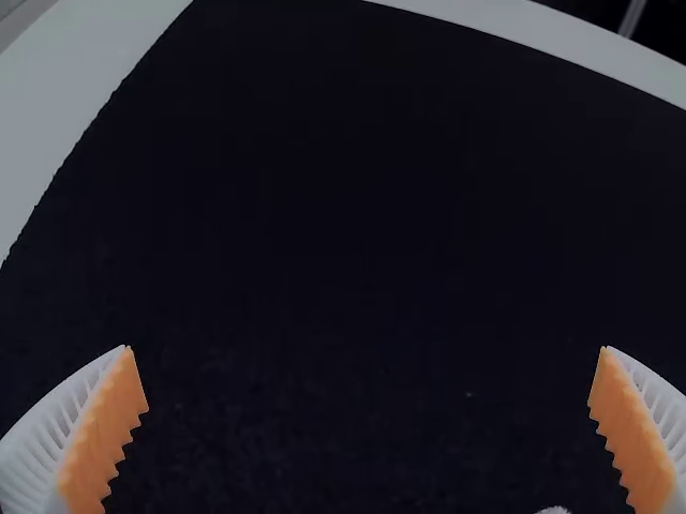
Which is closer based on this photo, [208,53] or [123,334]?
[123,334]

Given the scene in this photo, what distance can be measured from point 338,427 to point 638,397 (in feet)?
0.778

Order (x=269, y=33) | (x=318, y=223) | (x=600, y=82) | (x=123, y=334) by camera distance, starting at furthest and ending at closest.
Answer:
(x=600, y=82) → (x=269, y=33) → (x=318, y=223) → (x=123, y=334)

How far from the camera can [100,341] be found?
0.317 meters

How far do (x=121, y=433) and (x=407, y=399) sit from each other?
0.818 ft

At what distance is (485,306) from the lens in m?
0.406

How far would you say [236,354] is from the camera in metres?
0.337

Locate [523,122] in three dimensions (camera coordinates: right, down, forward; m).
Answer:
(0.157, -0.152, 0.587)

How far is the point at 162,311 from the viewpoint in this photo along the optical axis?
0.343m

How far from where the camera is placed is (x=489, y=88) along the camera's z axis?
618 millimetres

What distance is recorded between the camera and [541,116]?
608mm

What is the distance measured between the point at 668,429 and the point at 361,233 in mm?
337

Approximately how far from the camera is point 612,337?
415 mm

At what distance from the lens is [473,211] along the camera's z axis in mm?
470

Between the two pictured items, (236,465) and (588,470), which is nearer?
(236,465)

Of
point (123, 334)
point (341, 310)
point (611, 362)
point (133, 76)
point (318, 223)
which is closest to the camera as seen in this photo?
point (611, 362)

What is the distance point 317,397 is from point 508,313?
15.3 centimetres

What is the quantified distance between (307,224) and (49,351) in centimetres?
20.5

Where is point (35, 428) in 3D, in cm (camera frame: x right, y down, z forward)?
(-6.3, 3.0, 8.8)

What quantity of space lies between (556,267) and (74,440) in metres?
0.414

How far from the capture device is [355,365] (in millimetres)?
352

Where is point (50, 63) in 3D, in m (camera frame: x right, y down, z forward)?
(-0.337, -0.213, 0.490)

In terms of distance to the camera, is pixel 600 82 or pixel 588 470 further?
pixel 600 82
